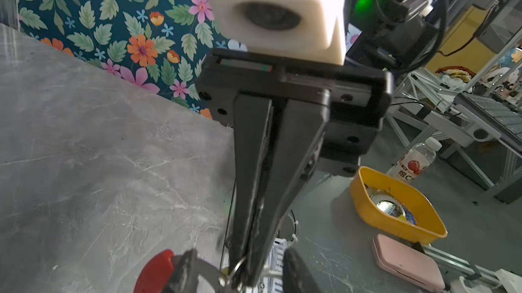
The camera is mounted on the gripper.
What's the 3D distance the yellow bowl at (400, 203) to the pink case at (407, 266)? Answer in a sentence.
The direct distance between the yellow bowl and the pink case works out to 22.2 centimetres.

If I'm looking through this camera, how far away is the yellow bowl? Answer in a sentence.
The camera is separated from the yellow bowl by 75.2 centimetres.

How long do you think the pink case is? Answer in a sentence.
The maximum extent of the pink case is roughly 17.6 centimetres.

